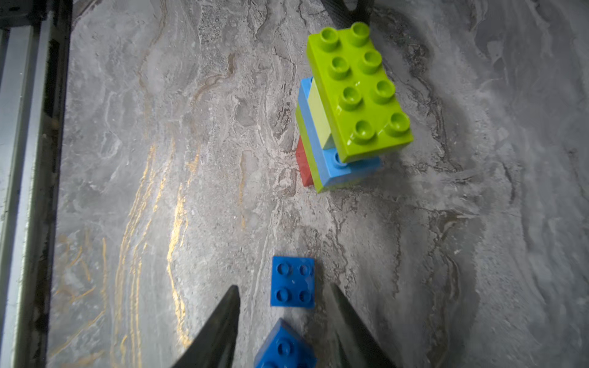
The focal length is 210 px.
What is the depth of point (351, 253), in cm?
17.9
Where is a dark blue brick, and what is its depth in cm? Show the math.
Location: (293, 270)
Opposite edges: (271, 281), (314, 283)
Size in pixels = √((314 − 271)² + (283 − 281)²) = 43 px
Physical size ≈ 3.2 cm
Depth = focal length × physical size / size in pixels = 210 × 3.2 / 43 = 15.6 cm
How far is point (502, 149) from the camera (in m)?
0.22
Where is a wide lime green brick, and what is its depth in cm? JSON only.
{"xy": [369, 121], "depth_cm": 8.9}
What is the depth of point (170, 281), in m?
0.17
